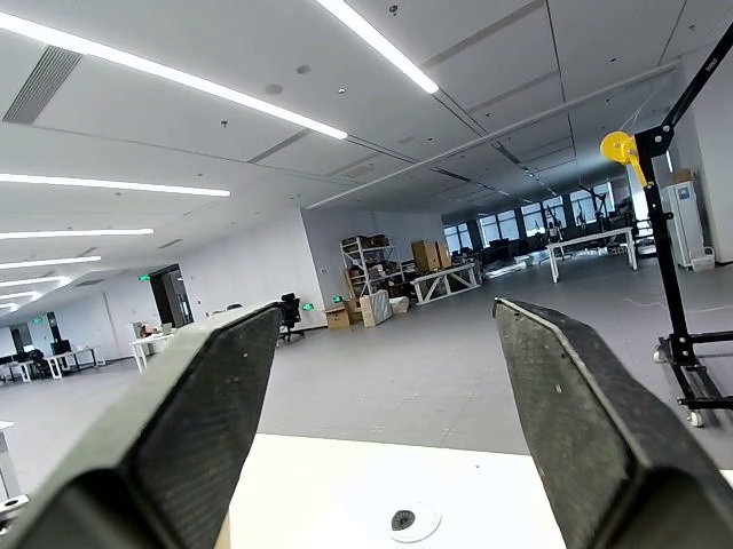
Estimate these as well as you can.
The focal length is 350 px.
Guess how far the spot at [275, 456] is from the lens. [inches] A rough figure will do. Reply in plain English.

In camera coordinates, the spot at [275, 456] has a depth of 22 inches.

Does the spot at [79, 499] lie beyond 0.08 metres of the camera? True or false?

False

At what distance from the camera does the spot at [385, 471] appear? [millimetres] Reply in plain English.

Seen from the camera, the spot at [385, 471] lies at a depth of 441 millimetres.

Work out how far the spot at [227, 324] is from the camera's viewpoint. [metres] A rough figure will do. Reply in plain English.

Along the camera's viewing axis, the spot at [227, 324] is 0.07 metres out.

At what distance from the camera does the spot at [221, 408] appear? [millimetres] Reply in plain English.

Relative to the camera, the spot at [221, 408] sits at a depth of 70 millimetres.

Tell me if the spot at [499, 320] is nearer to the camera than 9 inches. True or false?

True

